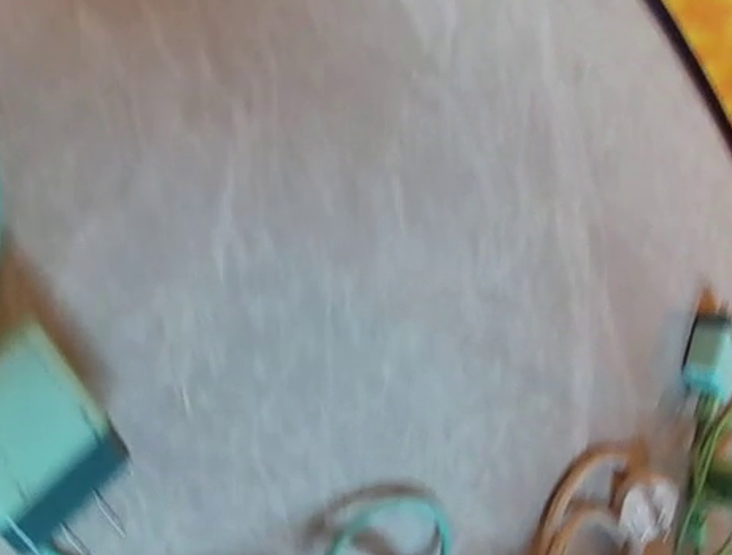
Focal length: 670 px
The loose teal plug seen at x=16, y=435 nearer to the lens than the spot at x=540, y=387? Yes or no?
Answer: Yes
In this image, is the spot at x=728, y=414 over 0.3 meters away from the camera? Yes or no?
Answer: Yes
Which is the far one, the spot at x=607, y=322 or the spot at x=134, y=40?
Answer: Farther: the spot at x=607, y=322
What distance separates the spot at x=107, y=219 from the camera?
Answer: Approximately 0.178 meters.
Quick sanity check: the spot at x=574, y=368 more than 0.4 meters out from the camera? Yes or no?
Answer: No
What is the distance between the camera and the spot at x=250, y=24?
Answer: Maybe 0.205 meters.
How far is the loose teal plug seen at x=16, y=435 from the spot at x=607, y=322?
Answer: Roughly 0.284 meters.
